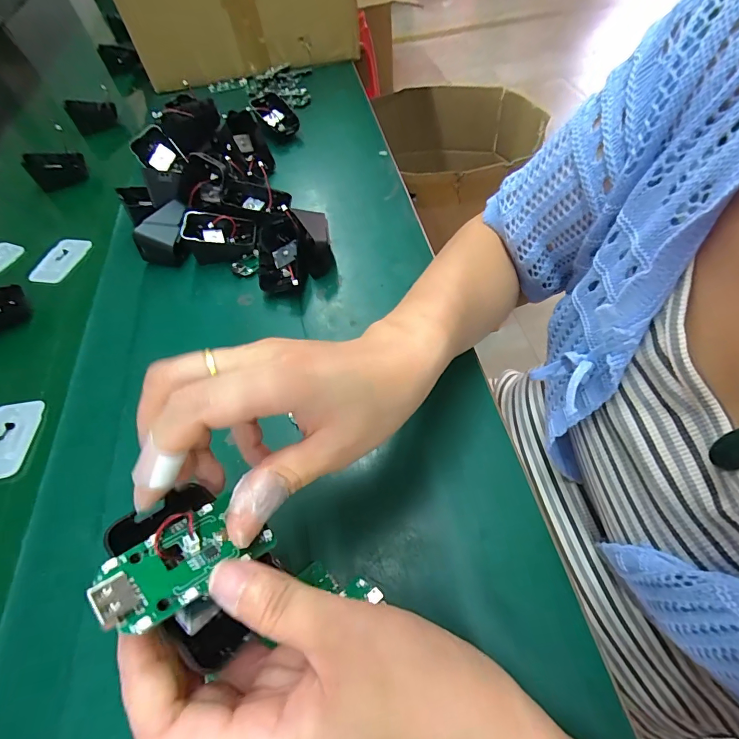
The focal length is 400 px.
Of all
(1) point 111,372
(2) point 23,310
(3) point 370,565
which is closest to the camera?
(3) point 370,565

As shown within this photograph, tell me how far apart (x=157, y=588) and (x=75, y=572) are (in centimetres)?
17.0

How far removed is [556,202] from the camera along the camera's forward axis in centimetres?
25.1

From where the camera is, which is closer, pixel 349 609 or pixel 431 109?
pixel 349 609

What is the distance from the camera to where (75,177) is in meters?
0.541

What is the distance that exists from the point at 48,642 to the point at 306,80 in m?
0.776

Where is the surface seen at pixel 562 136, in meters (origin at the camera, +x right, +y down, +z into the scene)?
(0.121, -0.145, 0.247)

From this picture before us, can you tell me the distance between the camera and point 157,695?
128 millimetres

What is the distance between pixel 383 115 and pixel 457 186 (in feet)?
1.267

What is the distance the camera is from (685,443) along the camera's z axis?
0.191 metres

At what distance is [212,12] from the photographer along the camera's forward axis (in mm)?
726

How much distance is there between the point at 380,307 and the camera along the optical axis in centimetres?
37.7

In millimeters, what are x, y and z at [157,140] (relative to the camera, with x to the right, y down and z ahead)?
(-253, -272, 471)

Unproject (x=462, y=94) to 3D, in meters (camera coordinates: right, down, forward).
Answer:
(0.251, -0.745, 1.071)

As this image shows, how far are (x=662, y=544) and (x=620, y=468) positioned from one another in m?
0.041

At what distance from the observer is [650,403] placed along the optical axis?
0.205 meters

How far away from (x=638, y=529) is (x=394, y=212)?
1.231 feet

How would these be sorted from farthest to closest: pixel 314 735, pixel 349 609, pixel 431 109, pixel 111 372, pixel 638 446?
1. pixel 431 109
2. pixel 111 372
3. pixel 638 446
4. pixel 349 609
5. pixel 314 735

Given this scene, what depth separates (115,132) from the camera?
639 millimetres

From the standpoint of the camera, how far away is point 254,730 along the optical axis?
0.120 metres

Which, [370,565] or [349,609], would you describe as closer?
[349,609]

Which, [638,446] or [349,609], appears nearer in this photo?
[349,609]

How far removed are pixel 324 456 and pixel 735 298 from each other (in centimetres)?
19.2
